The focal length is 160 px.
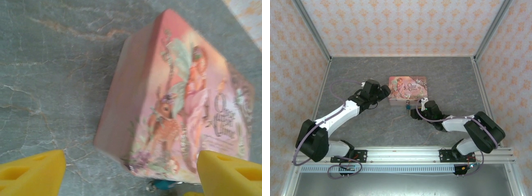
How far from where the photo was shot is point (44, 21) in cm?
18.3

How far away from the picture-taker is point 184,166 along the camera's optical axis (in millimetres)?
174

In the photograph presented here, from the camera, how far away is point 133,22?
0.253m

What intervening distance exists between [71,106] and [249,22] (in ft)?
1.965

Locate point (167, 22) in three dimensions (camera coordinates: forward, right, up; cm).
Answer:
(17.2, 4.1, 8.1)

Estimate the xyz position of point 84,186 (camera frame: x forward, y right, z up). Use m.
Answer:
(0.198, -0.056, -0.109)

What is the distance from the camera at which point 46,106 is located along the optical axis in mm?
180

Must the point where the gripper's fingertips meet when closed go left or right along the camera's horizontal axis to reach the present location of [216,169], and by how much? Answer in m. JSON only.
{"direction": "right", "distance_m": 0.040}

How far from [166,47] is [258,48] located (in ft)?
1.886

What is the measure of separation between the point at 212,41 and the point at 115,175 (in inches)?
14.54

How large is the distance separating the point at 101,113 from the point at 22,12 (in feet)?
0.472

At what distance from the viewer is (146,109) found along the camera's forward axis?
149mm

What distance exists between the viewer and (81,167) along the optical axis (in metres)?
0.197

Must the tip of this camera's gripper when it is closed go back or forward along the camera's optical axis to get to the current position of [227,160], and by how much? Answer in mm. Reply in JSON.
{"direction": "back", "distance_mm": 17}

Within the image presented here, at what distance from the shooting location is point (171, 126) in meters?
0.166

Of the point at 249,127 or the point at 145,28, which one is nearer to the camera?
the point at 145,28

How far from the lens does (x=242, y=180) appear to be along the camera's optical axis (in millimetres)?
60

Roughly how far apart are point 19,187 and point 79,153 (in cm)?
14.6

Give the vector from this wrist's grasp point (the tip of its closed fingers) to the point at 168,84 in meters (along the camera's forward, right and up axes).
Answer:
(0.073, 0.040, 0.049)

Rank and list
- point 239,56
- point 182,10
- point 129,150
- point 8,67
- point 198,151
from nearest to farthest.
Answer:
point 129,150, point 8,67, point 198,151, point 182,10, point 239,56

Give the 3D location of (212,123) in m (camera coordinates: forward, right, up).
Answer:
(0.211, 0.110, -0.033)

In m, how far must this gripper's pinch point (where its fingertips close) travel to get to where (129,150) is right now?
0.046

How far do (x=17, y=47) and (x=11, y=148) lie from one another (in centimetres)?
10.4

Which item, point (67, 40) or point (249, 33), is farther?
point (249, 33)

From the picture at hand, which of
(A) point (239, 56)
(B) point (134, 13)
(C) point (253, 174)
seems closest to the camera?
(C) point (253, 174)

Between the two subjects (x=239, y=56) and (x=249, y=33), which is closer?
(x=239, y=56)

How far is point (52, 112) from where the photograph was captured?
0.183 metres
